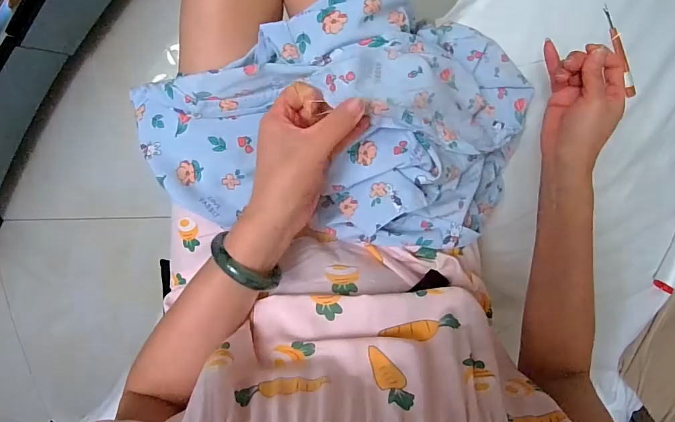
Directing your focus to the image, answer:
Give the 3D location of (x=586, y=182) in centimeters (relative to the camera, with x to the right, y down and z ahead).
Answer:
(22.5, -2.5, 32.4)

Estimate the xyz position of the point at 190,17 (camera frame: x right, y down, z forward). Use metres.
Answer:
(-0.142, -0.189, 0.355)

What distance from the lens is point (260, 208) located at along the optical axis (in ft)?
1.032

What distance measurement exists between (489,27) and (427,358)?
0.373 metres

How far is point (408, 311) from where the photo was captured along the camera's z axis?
0.363m

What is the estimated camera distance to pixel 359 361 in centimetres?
33.3

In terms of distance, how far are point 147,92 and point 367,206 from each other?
237mm

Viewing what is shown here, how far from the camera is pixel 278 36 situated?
35.4cm

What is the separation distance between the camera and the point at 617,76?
305mm

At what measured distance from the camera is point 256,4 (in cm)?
34.3

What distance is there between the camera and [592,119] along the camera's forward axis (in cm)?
30.7

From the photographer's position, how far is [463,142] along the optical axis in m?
0.390

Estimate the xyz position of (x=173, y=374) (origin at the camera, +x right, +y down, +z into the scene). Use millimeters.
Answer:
(-143, 144, 323)

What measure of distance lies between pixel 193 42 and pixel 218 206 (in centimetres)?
16.2

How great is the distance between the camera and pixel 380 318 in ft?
1.162
